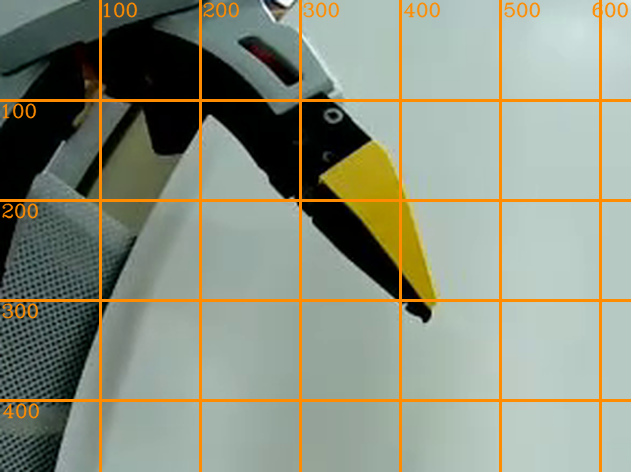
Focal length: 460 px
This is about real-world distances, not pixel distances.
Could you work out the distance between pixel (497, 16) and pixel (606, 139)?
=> Straight line: 18.2cm.
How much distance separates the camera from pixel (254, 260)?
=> The camera is 25.8cm from pixel (254, 260).
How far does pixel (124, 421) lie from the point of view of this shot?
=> 21.9cm or so.
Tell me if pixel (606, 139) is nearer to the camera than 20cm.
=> no
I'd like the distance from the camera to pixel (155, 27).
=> Pixel (155, 27) sits about 12.7cm away.
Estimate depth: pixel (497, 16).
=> It's about 38.2cm away.
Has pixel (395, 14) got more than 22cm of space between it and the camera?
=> yes
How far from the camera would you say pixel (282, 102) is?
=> Looks like 12.6cm.
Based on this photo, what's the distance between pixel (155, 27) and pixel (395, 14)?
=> About 33.2cm, straight-line.
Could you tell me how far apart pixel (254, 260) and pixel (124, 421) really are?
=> Roughly 11.3cm in a straight line.
